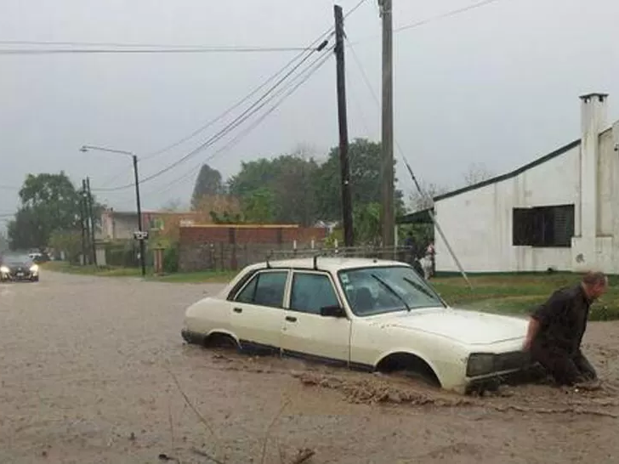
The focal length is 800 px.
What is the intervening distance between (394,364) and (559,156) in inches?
726

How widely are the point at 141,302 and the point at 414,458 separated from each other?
17588 millimetres

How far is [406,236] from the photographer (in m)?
33.9

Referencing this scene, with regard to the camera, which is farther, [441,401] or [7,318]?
[7,318]

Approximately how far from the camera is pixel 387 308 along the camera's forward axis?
312 inches

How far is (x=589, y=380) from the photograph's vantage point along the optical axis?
23.8 ft

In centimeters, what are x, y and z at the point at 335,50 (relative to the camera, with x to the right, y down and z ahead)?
(61, -425, 1863)

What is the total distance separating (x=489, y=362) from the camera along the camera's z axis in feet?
22.3

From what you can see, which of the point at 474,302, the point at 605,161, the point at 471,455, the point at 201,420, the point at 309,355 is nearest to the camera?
the point at 471,455

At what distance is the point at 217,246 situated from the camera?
157 ft

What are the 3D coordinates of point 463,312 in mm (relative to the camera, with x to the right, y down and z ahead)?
(1584, 825, 8162)

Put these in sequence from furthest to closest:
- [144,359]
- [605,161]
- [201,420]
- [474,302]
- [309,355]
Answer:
[605,161] > [474,302] > [144,359] > [309,355] > [201,420]

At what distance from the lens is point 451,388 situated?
22.2ft

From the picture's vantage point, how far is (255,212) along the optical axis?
190 feet

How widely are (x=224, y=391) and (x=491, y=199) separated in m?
19.9

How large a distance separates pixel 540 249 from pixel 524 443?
66.2ft

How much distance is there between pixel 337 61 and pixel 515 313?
7.46 metres

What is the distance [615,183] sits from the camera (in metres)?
22.2

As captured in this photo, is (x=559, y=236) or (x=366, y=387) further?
(x=559, y=236)

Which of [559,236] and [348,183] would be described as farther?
[559,236]

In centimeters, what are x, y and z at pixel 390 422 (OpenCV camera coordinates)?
(63, 148, 618)

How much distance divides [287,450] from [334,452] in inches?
13.1

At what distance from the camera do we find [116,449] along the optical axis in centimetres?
572
